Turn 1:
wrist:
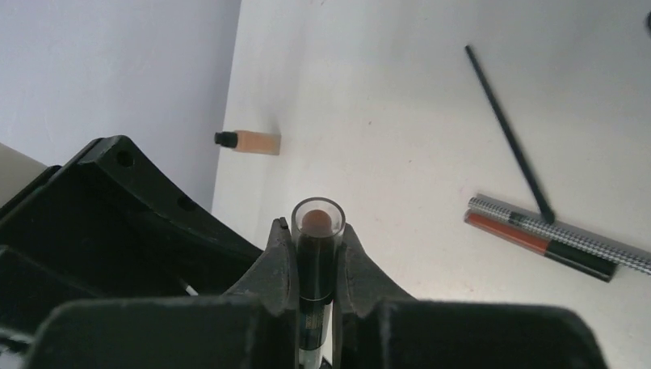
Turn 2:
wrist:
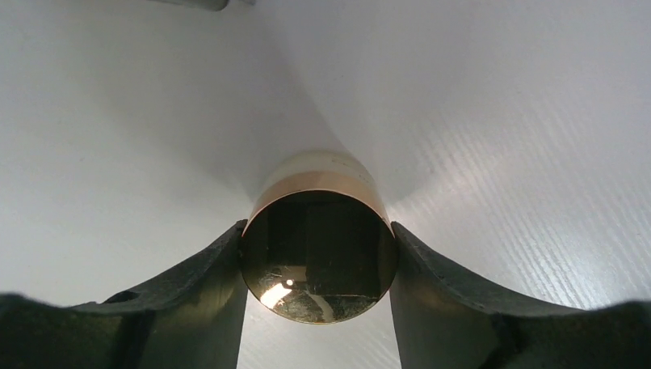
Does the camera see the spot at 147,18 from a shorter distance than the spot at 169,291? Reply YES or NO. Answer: NO
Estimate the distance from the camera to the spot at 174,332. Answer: ~6.5 cm
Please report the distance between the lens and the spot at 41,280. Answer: ~18.3 cm
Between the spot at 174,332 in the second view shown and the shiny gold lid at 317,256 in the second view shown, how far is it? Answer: ~6.0 cm
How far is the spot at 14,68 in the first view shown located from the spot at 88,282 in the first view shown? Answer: ~60.2 cm
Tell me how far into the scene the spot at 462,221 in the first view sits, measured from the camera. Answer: ~30.6 cm
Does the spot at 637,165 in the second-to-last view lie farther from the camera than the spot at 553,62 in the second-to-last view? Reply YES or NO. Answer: NO
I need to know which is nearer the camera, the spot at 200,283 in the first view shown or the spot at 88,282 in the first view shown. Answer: the spot at 88,282 in the first view shown
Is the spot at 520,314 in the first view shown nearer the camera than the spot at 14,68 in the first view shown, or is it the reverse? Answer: the spot at 520,314 in the first view shown
